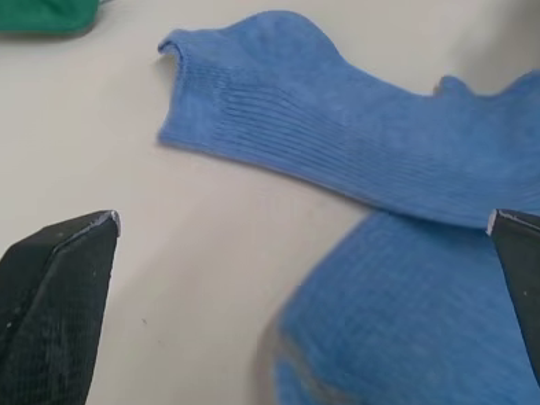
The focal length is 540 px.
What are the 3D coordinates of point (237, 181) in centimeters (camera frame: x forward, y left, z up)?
(20.6, 1.3, 0.8)

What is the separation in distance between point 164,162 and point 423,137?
10.6 cm

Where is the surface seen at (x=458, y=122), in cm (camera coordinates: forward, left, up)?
(23.6, -8.1, 3.5)

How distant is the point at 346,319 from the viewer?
17.0 cm

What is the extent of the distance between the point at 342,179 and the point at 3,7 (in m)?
0.167

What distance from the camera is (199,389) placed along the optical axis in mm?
154

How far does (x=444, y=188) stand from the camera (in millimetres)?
211

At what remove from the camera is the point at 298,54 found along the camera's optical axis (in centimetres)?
24.7

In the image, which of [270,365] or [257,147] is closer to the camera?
[270,365]

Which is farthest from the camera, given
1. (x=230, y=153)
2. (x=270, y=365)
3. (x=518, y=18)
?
(x=518, y=18)

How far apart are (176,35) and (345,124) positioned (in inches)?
3.30

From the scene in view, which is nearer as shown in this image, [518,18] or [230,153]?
[230,153]

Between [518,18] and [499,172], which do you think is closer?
[499,172]

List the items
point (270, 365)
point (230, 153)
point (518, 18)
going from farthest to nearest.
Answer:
point (518, 18) > point (230, 153) > point (270, 365)

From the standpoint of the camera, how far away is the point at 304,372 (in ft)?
0.518

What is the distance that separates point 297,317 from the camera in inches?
6.59

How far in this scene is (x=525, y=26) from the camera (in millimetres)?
308

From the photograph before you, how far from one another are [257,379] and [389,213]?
78 millimetres

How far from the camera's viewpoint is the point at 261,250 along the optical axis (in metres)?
0.189

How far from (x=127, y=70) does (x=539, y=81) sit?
7.17 inches

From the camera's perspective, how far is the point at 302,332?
16.5 centimetres

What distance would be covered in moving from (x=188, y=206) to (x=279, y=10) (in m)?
0.118

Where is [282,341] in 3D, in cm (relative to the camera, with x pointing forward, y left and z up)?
(16.2, -0.3, -4.0)
